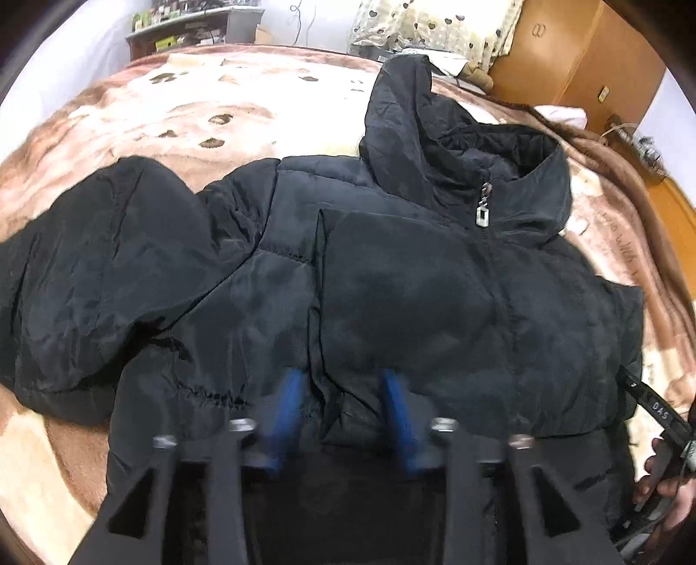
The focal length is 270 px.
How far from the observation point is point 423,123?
206 mm

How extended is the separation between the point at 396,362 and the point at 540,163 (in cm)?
29.4

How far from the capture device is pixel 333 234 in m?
0.12

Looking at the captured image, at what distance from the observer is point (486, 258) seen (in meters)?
0.15

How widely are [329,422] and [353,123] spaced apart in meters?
0.36

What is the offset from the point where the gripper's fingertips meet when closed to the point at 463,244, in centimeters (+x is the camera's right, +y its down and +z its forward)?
(6.9, -7.0, 1.3)

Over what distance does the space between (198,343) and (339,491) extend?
0.09 metres

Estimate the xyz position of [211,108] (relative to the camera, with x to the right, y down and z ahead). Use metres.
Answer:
(-0.195, -0.284, 0.275)

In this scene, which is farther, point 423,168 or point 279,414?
point 423,168

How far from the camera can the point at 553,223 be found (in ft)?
0.66

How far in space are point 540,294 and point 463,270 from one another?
7.8 cm

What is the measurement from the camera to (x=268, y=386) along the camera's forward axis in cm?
10.7

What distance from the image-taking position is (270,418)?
7.8 cm

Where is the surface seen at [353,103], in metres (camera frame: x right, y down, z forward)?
(0.014, -0.338, 0.359)

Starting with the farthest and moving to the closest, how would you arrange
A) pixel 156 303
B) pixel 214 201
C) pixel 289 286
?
pixel 214 201 → pixel 289 286 → pixel 156 303

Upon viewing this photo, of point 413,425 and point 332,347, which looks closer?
point 413,425

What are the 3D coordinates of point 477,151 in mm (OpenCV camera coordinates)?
(165, -190, 265)

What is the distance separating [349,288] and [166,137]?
0.30m

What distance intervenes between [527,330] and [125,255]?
224 mm

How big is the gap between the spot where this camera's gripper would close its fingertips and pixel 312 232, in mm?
78

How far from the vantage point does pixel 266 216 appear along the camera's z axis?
14.6 cm

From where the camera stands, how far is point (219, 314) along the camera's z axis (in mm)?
110

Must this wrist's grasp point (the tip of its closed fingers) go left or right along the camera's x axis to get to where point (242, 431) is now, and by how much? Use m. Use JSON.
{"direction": "left", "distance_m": 0.030}

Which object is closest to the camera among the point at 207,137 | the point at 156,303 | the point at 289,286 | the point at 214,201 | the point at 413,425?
the point at 413,425

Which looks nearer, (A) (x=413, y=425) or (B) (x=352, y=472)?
(A) (x=413, y=425)

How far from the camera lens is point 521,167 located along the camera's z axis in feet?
0.85

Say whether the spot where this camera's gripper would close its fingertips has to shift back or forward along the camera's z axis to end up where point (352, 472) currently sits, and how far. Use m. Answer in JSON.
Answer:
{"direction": "back", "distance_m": 0.032}
